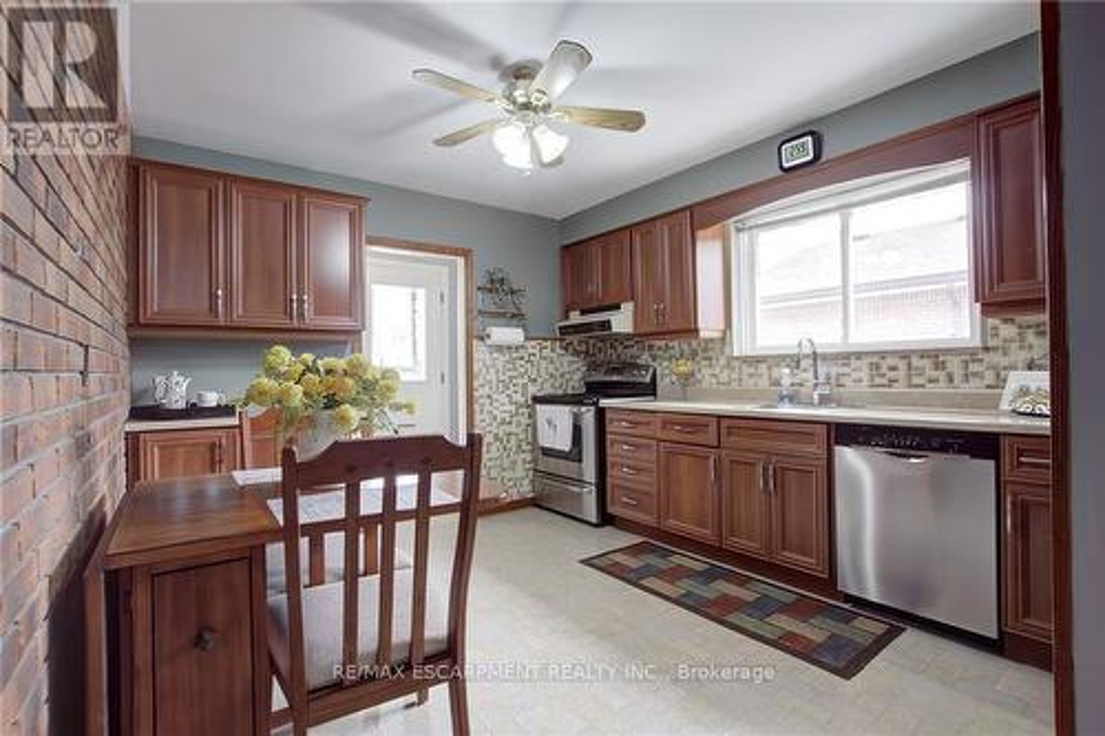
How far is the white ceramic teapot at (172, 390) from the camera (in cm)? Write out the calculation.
Edge pixels: (173, 370), (173, 409)
Physical size ≈ 21.9 cm
Size in pixels = 409 − 370 = 39 px
Focal length ≈ 550 px
Depth = focal length × physical size ÷ size in pixels = 550 × 21.9 ÷ 39 = 308.8 cm
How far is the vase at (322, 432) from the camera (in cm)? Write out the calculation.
Edge pixels: (293, 448), (337, 418)
Physical size ≈ 16.0 cm
Size in pixels = √((337 − 293)² + (448 − 418)²) = 53 px
Depth = focal length × physical size ÷ size in pixels = 550 × 16.0 ÷ 53 = 166.0 cm
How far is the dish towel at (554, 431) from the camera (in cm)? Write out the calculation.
Edge pixels: (555, 404), (555, 450)
Physical size ≈ 35.5 cm
Size in pixels = 450 − 404 = 46 px
Depth = focal length × physical size ÷ size in pixels = 550 × 35.5 ÷ 46 = 424.5 cm
